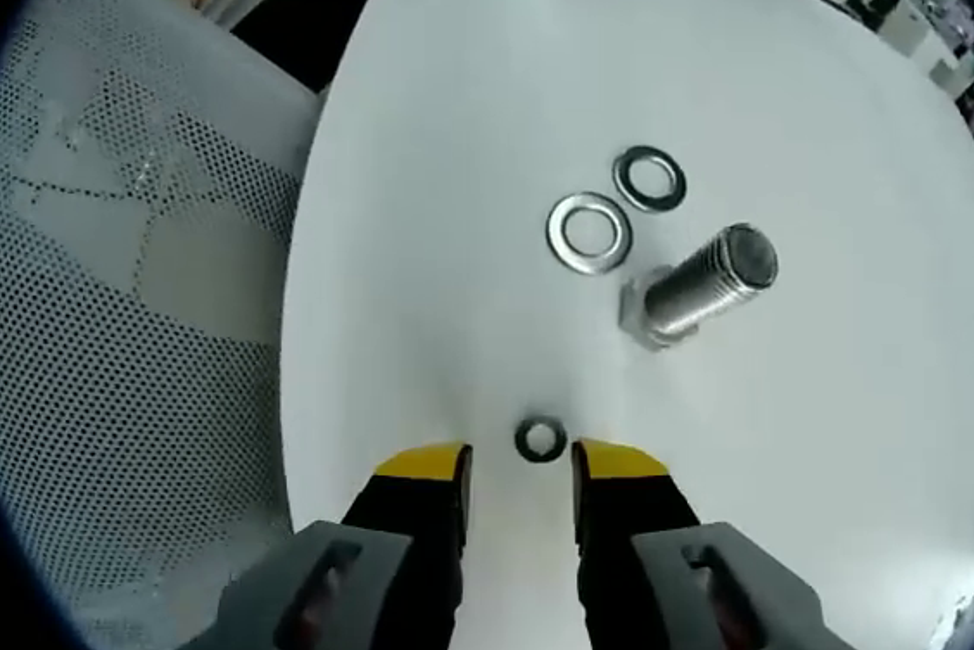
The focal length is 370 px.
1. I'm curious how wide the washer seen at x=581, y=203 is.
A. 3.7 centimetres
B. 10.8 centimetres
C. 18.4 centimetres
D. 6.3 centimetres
A
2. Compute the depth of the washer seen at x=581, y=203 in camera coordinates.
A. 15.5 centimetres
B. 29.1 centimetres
A
